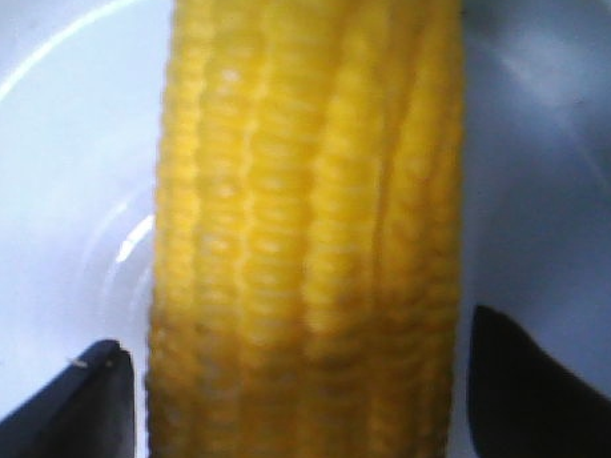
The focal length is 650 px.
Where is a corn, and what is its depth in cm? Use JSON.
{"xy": [306, 199], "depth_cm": 8.2}
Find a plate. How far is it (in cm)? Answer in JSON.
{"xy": [17, 73], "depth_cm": 13.1}
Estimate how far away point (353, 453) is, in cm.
8.9
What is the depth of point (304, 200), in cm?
8.2
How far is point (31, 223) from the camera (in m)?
0.141
